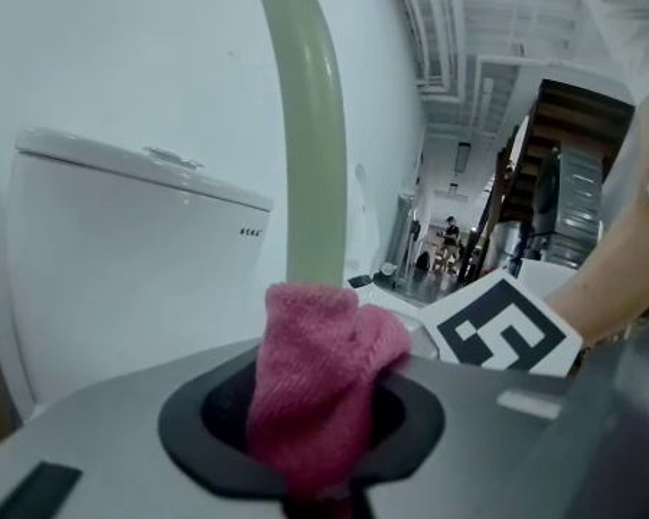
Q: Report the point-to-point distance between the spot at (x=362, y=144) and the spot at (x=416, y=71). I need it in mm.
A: Close to 1752 millimetres.
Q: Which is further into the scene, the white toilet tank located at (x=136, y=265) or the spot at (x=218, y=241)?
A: Probably the spot at (x=218, y=241).
